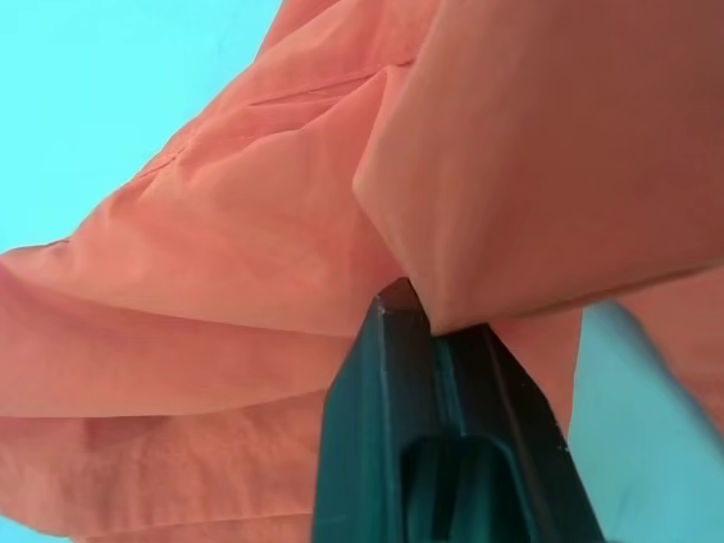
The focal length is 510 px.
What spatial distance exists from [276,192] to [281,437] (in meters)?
0.065

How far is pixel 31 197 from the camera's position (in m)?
0.228

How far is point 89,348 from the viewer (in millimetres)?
139

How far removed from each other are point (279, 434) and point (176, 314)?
4.1 cm

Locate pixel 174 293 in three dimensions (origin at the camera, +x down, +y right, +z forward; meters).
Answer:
(0.005, -0.043, 0.116)

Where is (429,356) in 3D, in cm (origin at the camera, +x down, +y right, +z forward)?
(1.1, 0.9, 6.5)

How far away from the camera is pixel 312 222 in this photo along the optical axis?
0.105 metres

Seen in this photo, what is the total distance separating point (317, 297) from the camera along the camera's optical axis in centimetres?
10.5

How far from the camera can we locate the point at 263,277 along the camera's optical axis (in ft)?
0.360

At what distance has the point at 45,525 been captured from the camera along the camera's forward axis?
14.7 cm

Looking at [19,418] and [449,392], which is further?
[19,418]

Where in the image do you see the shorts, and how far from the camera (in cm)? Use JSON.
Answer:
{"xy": [214, 283], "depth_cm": 11.3}

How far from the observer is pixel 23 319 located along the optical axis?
0.476ft

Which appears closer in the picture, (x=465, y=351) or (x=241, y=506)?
(x=465, y=351)

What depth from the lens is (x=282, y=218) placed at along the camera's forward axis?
0.107 meters

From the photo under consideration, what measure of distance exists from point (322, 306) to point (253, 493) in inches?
2.47

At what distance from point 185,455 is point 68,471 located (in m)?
0.038

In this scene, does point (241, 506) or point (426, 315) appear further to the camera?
point (241, 506)
